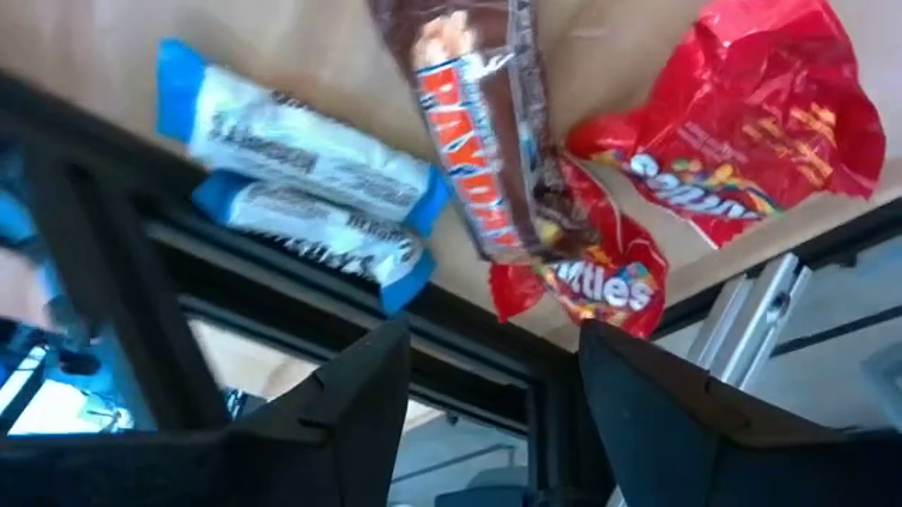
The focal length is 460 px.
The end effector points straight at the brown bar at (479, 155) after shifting 0 cm to the left and 4 cm up.
